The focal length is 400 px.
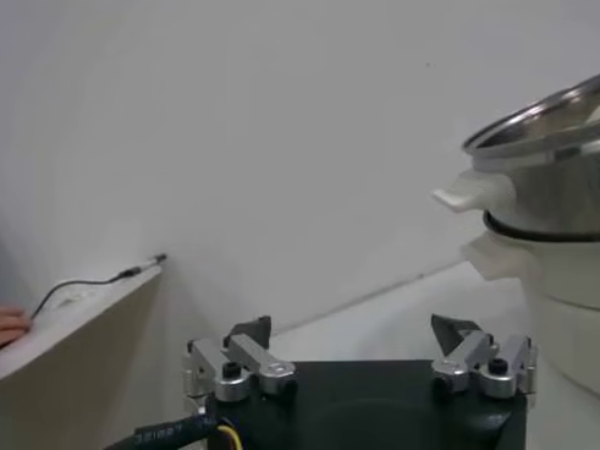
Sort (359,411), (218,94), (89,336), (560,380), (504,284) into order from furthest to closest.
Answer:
(89,336) > (218,94) > (504,284) > (560,380) > (359,411)

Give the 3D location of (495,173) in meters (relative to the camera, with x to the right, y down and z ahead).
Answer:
(0.145, -0.038, 0.288)

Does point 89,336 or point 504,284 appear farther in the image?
point 89,336

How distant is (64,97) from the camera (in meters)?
0.71

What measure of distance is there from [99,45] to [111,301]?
1.370ft

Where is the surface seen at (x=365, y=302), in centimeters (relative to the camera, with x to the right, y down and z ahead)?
(11.7, 13.6, 69.9)

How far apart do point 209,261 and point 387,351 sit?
0.37m

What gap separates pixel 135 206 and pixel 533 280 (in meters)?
0.65

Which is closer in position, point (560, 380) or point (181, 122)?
point (560, 380)

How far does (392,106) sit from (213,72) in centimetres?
29.8

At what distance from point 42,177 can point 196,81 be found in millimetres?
338

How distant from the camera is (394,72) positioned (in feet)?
2.06

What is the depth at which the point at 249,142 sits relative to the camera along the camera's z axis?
685mm

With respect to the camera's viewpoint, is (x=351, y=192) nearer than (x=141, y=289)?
Yes

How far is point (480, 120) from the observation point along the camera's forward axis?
62.6 cm

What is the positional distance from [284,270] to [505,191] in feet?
1.62

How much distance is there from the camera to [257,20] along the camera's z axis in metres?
0.64

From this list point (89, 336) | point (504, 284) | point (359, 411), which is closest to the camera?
point (359, 411)

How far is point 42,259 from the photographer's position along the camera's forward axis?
2.592ft

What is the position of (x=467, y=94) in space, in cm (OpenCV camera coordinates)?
(26.6, -20.7, 62.0)

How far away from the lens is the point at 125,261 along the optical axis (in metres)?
0.77

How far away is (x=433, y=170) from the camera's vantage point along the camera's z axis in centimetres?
65.3

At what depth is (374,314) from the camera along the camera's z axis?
637 millimetres
